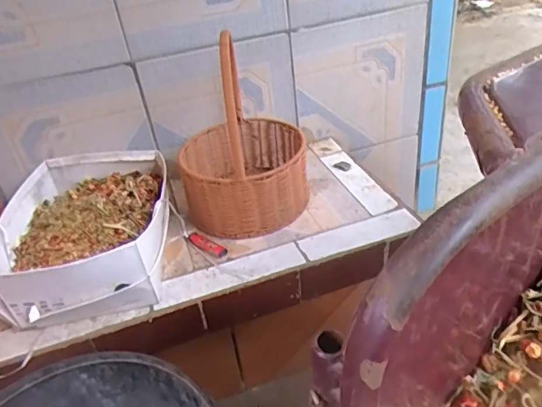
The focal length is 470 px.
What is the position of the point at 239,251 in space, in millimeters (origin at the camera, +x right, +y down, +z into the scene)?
(-52, 78, 758)

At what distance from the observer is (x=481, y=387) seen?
1.216ft

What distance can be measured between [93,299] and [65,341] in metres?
0.068

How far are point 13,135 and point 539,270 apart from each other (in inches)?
33.73

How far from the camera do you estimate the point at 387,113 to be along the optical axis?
1.064 m

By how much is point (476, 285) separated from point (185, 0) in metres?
0.669

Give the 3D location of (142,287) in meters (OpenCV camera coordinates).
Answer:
(-0.180, 0.118, 0.655)

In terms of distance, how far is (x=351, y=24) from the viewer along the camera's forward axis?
91.2 cm

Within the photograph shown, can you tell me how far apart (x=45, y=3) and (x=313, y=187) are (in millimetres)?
540

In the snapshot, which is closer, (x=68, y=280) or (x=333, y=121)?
(x=68, y=280)

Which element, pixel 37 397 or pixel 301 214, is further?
pixel 301 214

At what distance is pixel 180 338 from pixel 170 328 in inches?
1.22

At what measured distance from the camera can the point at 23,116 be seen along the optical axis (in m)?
0.838

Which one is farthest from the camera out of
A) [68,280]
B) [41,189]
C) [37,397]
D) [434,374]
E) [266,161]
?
[266,161]

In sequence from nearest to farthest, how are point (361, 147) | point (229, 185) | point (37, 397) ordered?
point (37, 397), point (229, 185), point (361, 147)

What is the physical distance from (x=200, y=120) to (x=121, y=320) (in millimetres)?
432

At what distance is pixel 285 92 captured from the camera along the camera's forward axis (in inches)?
37.67

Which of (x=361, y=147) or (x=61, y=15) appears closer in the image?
(x=61, y=15)

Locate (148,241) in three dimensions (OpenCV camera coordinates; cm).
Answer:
(-17.2, 5.3, 65.5)

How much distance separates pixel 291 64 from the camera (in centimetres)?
92.9

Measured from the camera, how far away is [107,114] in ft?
2.892

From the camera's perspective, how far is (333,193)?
0.886 m

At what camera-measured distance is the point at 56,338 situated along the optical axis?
65.0 centimetres
